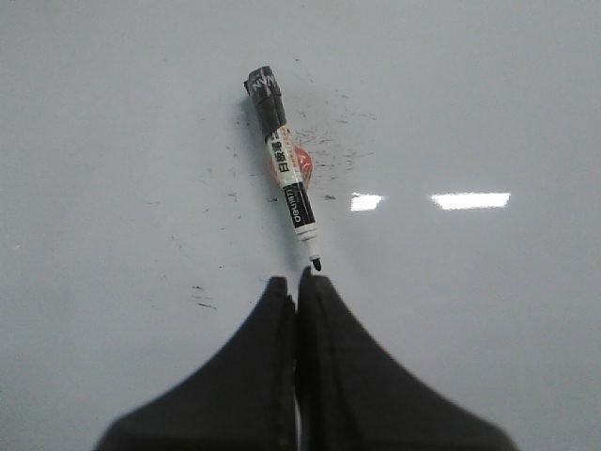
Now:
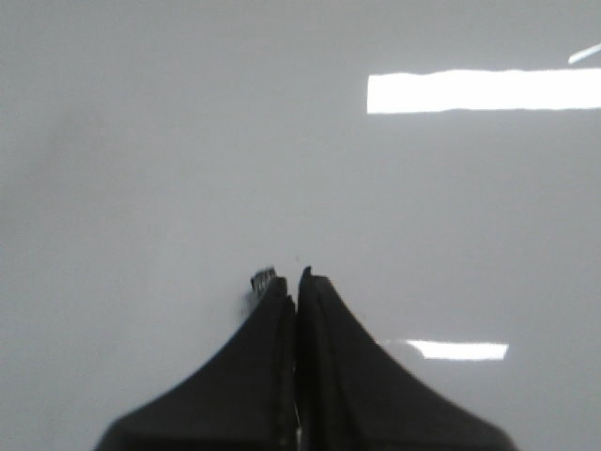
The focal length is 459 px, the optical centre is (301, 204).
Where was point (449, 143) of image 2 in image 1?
out of view
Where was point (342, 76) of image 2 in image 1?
out of view
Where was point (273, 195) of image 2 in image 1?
out of view
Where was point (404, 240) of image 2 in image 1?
[421, 31]
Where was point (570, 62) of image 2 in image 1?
out of view
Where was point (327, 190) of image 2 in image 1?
out of view
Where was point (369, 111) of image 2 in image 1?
out of view
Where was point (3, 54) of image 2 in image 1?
out of view
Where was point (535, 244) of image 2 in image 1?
[576, 29]
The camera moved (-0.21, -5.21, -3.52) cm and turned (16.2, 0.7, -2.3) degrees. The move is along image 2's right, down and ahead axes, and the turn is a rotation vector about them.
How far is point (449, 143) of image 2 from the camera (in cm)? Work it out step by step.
Match in image 1: out of view, so can't triangulate
Estimated depth ~ 41.0 cm
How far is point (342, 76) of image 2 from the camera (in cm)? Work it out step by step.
Match in image 1: out of view, so can't triangulate
Estimated depth ~ 43.6 cm
